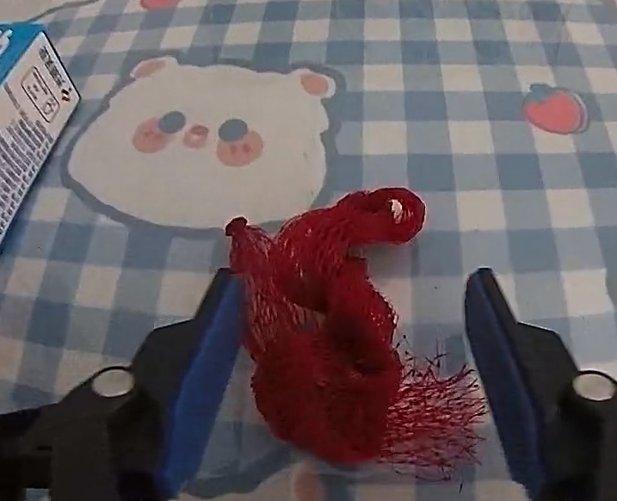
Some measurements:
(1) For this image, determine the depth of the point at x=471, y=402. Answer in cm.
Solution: roughly 12.9 cm
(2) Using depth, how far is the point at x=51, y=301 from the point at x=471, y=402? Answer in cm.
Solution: roughly 13.0 cm
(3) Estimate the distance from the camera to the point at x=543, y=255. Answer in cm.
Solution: roughly 14.9 cm
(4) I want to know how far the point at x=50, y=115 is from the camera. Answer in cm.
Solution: roughly 18.1 cm
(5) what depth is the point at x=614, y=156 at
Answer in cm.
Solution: roughly 16.1 cm
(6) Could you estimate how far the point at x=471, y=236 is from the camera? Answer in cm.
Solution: roughly 15.5 cm
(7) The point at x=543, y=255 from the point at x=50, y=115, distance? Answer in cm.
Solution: roughly 18.0 cm
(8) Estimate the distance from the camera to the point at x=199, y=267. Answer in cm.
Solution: roughly 16.1 cm
